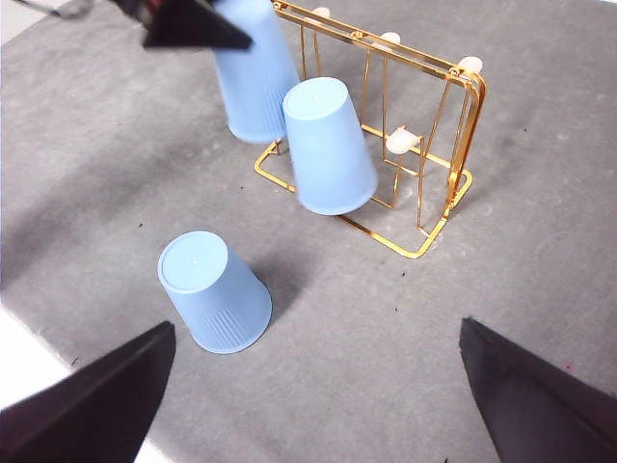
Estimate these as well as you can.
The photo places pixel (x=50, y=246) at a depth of 49.8 cm.
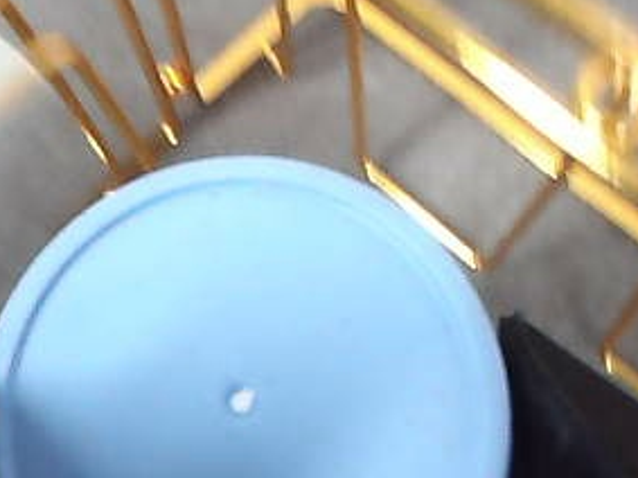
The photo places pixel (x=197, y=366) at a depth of 11.0 cm.
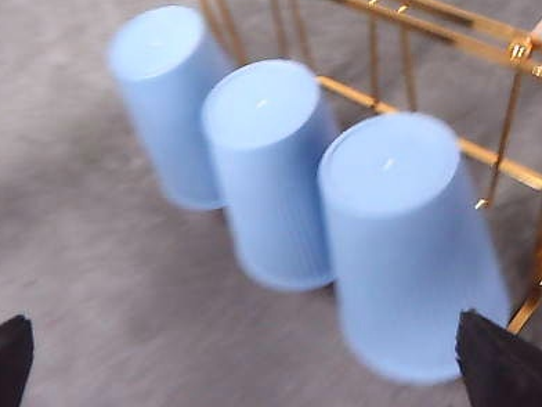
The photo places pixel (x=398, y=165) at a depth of 25.1 cm.
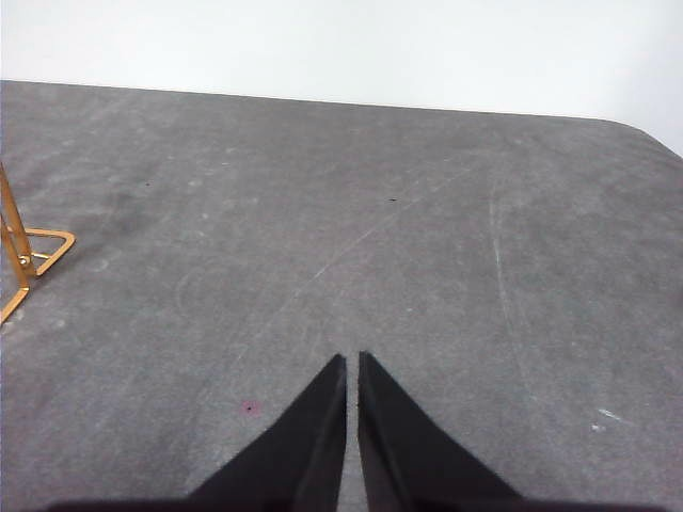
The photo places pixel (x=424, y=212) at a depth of 43.9 cm.
